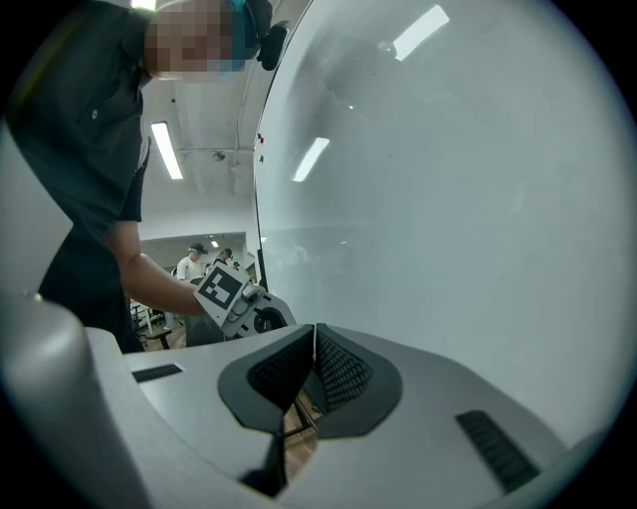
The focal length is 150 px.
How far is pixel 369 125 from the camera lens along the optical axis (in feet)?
0.346

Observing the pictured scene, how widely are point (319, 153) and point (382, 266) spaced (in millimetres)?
164

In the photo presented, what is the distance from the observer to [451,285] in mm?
73

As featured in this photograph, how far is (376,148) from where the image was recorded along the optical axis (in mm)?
106

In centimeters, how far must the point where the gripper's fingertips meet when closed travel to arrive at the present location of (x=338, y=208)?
12.0

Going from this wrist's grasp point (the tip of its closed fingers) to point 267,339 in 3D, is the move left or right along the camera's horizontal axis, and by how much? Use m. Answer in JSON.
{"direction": "left", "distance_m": 0.024}

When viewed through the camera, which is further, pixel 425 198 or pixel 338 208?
pixel 338 208

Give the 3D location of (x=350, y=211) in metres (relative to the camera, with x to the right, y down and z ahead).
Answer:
(0.033, -0.042, 0.145)

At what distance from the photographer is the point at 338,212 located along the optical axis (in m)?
0.161

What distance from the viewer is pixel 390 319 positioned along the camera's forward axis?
11.6 cm

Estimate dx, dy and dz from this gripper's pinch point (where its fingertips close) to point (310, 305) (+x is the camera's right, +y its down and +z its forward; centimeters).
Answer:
(-0.8, 4.2, 15.5)

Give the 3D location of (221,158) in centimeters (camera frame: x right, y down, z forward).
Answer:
(-169.9, -166.4, 211.4)

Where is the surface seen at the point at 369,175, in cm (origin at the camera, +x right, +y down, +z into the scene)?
(4.5, -6.7, 11.8)

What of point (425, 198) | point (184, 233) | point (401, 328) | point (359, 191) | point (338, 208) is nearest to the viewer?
point (425, 198)

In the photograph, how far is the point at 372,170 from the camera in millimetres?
114

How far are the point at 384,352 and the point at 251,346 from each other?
0.070 metres

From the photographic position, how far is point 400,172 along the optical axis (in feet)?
0.306

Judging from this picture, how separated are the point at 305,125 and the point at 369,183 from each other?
7.19 inches

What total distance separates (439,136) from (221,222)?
3.783 meters

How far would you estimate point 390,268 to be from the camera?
0.113 metres

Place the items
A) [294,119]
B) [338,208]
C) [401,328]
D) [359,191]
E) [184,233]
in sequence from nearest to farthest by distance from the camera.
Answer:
[401,328], [359,191], [338,208], [294,119], [184,233]

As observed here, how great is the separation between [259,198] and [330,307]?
0.573m

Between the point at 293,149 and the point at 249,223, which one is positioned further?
the point at 249,223

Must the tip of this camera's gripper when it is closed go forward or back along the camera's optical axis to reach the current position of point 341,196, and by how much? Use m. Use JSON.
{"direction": "forward", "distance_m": 0.047}

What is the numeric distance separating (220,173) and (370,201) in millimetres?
3393

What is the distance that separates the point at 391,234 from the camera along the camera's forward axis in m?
0.109

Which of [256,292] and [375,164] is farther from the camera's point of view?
[256,292]
